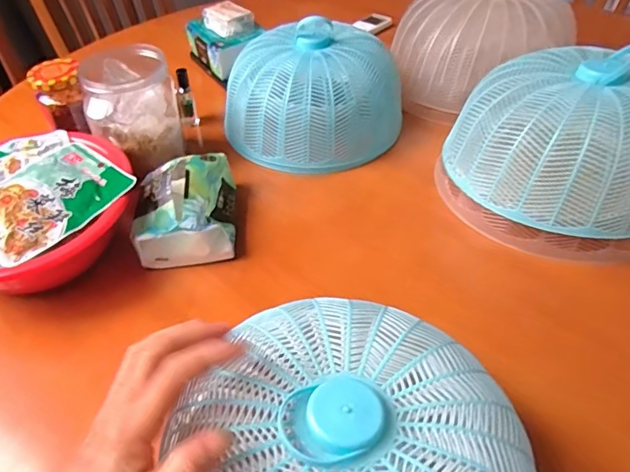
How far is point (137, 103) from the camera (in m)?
0.529
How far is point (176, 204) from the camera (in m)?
0.497
